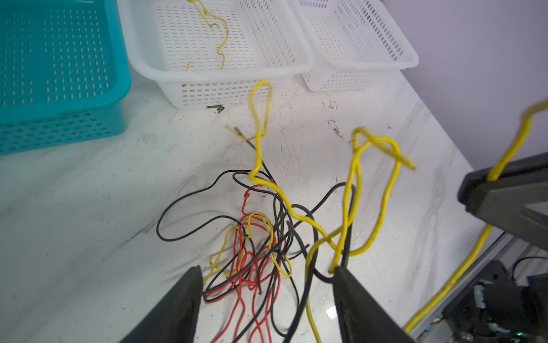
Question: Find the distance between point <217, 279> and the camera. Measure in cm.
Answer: approximately 25.0 cm

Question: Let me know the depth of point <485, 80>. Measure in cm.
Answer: approximately 48.3 cm

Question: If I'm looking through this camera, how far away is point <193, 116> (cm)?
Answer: approximately 33.4 cm

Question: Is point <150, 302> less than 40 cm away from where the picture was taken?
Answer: yes

